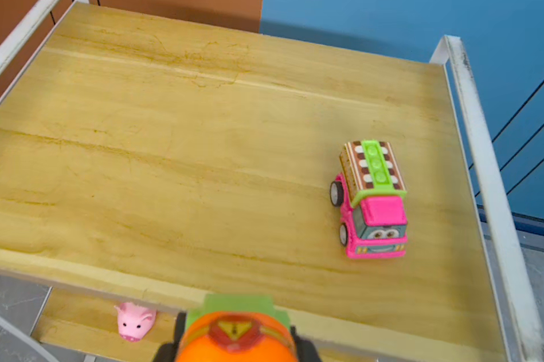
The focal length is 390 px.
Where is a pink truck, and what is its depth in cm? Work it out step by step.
Position in the image: (366, 188)
Opposite edges: (331, 200), (403, 198)
Apparent span = sqrt((403 - 331)^2 + (200 - 198)^2) = 72 px
Physical span ≈ 3.7 cm
Depth = focal length * physical span / apparent span = 390 * 3.7 / 72 = 20.0 cm
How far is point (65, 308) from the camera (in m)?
0.338
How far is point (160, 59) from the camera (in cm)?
27.5
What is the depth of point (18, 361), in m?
0.453
